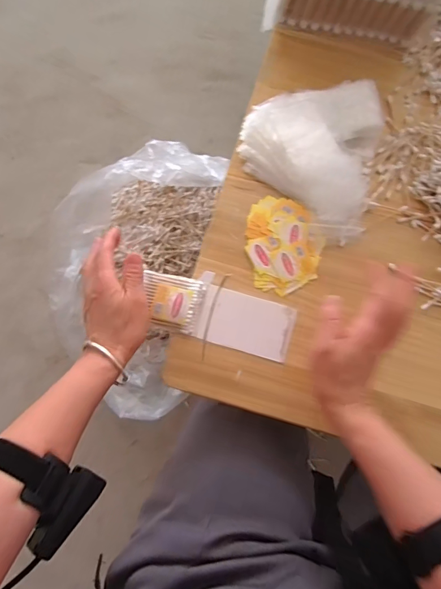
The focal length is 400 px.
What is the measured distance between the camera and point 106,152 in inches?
38.89

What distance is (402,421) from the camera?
1.505ft

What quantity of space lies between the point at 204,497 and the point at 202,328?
16.3 cm

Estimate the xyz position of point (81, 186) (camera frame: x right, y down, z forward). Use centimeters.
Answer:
(-27.2, -21.5, 78.7)

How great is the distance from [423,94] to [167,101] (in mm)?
681

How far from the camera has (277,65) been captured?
499 mm

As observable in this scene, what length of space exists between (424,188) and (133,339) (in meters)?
0.374

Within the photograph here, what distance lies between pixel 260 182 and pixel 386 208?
0.508ft

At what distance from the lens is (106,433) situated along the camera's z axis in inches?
33.50

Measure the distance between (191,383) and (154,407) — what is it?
365 millimetres

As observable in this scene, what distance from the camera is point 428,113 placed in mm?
496

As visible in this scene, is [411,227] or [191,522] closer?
[191,522]

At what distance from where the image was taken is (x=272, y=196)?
0.473 metres

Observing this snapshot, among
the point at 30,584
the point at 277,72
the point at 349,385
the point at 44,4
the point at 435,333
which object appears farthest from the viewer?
the point at 44,4

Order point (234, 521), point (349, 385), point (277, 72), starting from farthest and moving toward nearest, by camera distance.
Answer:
point (277, 72)
point (234, 521)
point (349, 385)

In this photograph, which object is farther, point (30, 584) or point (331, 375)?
point (30, 584)

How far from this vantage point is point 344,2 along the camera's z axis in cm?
46.7

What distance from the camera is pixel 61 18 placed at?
1.223 meters

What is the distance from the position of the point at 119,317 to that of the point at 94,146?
75.2cm

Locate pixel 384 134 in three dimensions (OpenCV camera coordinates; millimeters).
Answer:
(211, -205, 482)

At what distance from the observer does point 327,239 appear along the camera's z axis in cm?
45.9

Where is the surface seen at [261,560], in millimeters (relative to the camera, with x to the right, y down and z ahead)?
(38, 236, 385)

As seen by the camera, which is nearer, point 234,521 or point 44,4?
point 234,521
